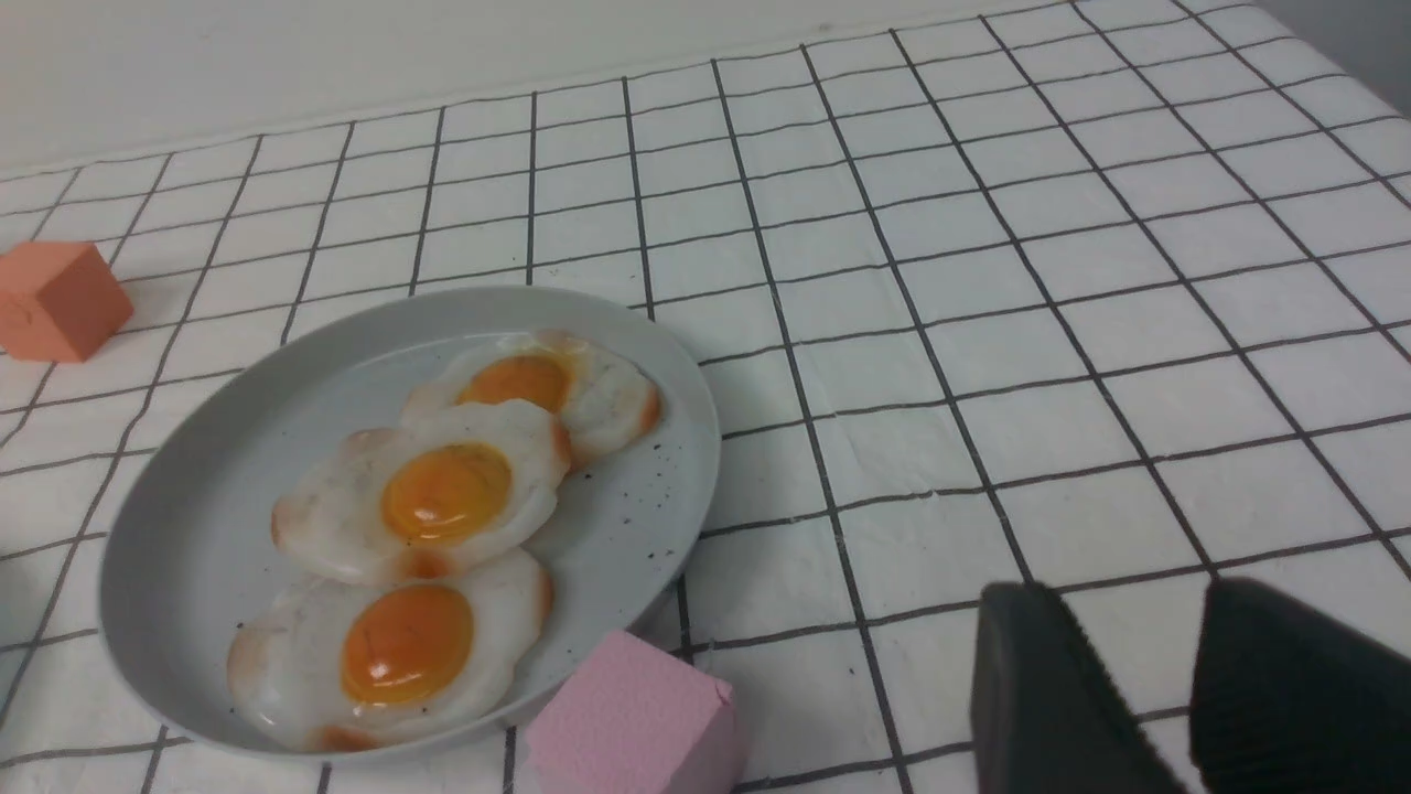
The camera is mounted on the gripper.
Question: Please tell me the depth of the eggs at x=440, y=490 as seen from the camera. I need it in cm.
Answer: 29.9 cm

Question: Distance from the pink block at x=629, y=721 to the eggs at x=440, y=490 in cm?
Answer: 11.1 cm

Question: Need the eggs at x=440, y=490's length. I need it in cm.
Answer: 8.8 cm

Question: Camera distance of the pink block at x=629, y=721 in cm?
Answer: 22.0 cm

